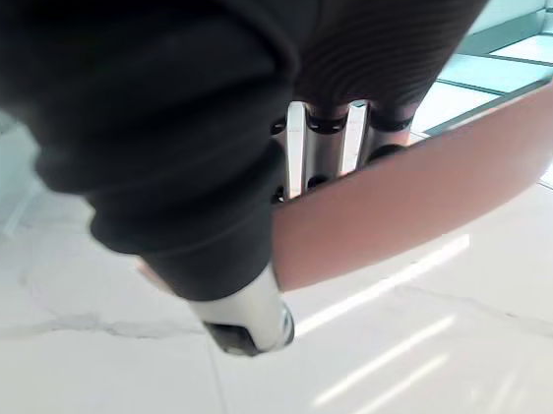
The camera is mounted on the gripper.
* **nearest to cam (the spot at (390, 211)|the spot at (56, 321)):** The spot at (390, 211)
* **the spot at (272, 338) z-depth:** 9.1 cm
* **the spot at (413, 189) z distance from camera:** 8.3 cm
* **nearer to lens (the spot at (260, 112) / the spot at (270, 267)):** The spot at (260, 112)
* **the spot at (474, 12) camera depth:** 6.4 cm
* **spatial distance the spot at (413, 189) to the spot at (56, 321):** 68.0 cm
